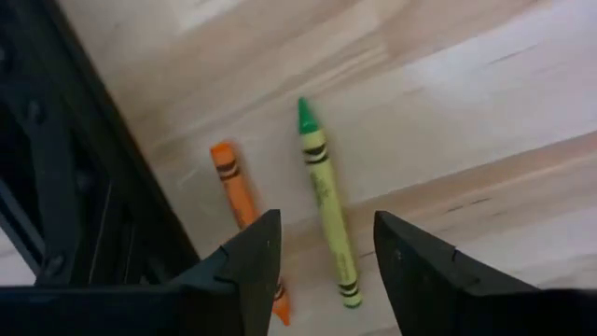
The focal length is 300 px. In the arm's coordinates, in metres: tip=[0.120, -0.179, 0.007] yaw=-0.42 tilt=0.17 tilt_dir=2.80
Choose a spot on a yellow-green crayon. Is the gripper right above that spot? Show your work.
Yellow-green crayon: at (325, 201)
Where the gripper would land: (331, 207)
Error right in the picture ≈ -0.002 m
Error up in the picture ≈ 0.002 m
Picture right, in the arm's axes = (cos(yaw), sin(yaw)) = (cos(-0.42), sin(-0.42)) = (0.913, -0.408)
Picture up, in the arm's axes = (-sin(yaw), cos(yaw)) = (0.408, 0.913)
Move = error right × picture right + error up × picture up = -0.002 × (0.913, -0.408) + 0.002 × (0.408, 0.913) = (-0.001, 0.003) m
New position = tip + move = (0.120, -0.179) + (-0.001, 0.003) = (0.119, -0.176) m
Length of the move = √((-0.001)² + 0.003²) = 0.003 m
Lined up (within 0.02 m)? 0.003 < 0.02, so yes
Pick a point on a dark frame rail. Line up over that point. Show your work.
Dark frame rail: at (65, 187)
Where the gripper would land: (331, 207)
Error right in the picture ≈ -0.093 m
Error up in the picture ≈ 0.014 m
Picture right, in the arm's axes = (cos(yaw), sin(yaw)) = (cos(-0.42), sin(-0.42)) = (0.913, -0.408)
Picture up, in the arm's axes = (-sin(yaw), cos(yaw)) = (0.408, 0.913)
Move = error right × picture right + error up × picture up = -0.093 × (0.913, -0.408) + 0.014 × (0.408, 0.913) = (-0.079, 0.051) m
New position = tip + move = (0.120, -0.179) + (-0.079, 0.051) = (0.041, -0.128) m
Length of the move = √((-0.079)² + 0.051²) = 0.094 m
Lined up to begin with (within 0.02 m)? 0.094 ≥ 0.02, so no
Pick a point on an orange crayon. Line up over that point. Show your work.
Orange crayon: at (233, 181)
Where the gripper would land: (331, 207)
Error right in the picture ≈ -0.041 m
Error up in the picture ≈ 0.008 m
Picture right, in the arm's axes = (cos(yaw), sin(yaw)) = (cos(-0.42), sin(-0.42)) = (0.913, -0.408)
Picture up, in the arm's axes = (-sin(yaw), cos(yaw)) = (0.408, 0.913)
Move = error right × picture right + error up × picture up = -0.041 × (0.913, -0.408) + 0.008 × (0.408, 0.913) = (-0.034, 0.024) m
New position = tip + move = (0.120, -0.179) + (-0.034, 0.024) = (0.086, -0.155) m
Length of the move = √((-0.034)² + 0.024²) = 0.042 m
Lined up to begin with (within 0.02 m)? 0.042 ≥ 0.02, so no
